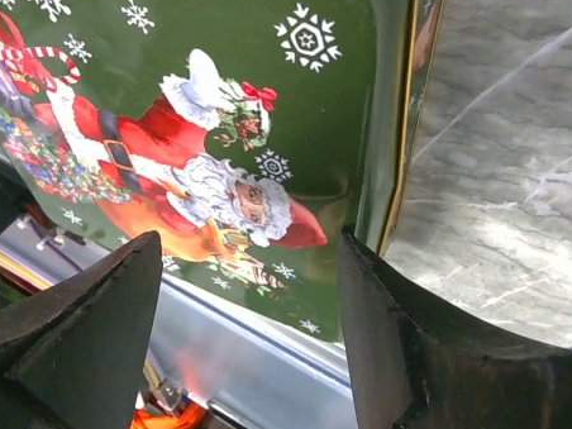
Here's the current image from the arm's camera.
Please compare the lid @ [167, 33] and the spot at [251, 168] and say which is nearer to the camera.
lid @ [167, 33]
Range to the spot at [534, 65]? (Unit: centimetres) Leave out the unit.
14.3
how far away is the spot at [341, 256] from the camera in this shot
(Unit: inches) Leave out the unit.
5.4
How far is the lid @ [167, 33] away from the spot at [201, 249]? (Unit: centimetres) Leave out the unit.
10.0
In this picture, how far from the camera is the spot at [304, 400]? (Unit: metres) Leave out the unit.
0.520
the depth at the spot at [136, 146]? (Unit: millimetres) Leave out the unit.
161
